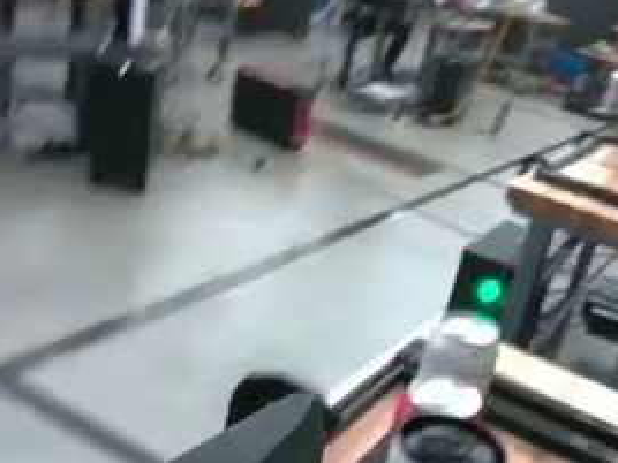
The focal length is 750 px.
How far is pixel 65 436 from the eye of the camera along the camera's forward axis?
198.0 centimetres

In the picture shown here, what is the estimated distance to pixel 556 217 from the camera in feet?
5.56

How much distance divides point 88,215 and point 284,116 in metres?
1.64

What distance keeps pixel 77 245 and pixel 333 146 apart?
7.920 ft

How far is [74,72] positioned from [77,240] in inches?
43.49

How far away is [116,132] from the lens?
3.59m

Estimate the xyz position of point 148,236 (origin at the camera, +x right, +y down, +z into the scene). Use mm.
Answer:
(-631, 28, 3254)

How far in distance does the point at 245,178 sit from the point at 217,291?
136.9 centimetres

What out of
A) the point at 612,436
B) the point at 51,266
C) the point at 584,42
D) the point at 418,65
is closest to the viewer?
the point at 612,436

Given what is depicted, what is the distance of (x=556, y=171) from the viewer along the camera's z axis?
1.86 m

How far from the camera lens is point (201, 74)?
5593 mm

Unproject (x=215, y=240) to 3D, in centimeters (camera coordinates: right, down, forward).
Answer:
(-37.7, 4.6, 332.8)

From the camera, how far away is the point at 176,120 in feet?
14.21

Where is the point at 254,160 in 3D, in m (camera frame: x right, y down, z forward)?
(-0.285, -0.402, 4.507)

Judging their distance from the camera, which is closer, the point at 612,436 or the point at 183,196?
the point at 612,436

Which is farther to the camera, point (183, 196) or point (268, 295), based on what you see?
point (183, 196)

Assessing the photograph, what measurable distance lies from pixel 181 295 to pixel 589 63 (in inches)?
141.15

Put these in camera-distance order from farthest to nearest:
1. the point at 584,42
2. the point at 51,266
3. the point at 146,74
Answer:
the point at 584,42 > the point at 146,74 > the point at 51,266

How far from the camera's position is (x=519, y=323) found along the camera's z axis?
2020mm

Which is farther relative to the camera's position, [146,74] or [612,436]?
[146,74]

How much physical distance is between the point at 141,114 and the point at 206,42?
2.30 meters

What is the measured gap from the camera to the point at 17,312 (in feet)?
8.23

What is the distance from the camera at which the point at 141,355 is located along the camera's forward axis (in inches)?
94.10
